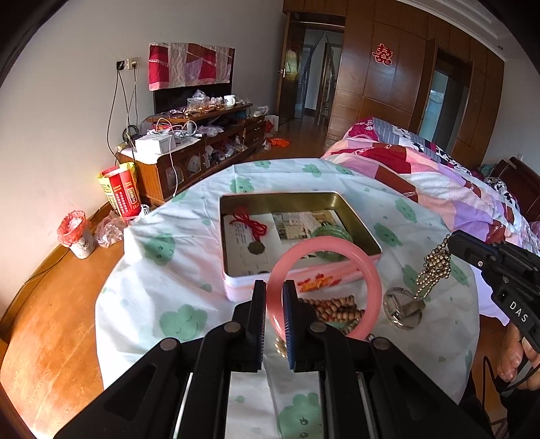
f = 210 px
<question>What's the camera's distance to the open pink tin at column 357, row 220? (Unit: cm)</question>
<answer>Approximately 28.6 cm</answer>
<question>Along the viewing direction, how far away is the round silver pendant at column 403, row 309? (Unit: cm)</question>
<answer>Approximately 21.6 cm</answer>
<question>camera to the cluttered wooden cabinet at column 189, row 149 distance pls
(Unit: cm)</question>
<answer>Approximately 115.8 cm</answer>
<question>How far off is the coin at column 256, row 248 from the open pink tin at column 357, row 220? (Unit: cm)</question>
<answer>Approximately 15.1 cm</answer>
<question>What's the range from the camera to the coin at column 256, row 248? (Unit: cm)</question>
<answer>Approximately 28.3 cm</answer>
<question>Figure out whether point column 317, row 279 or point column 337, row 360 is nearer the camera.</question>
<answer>Point column 337, row 360</answer>
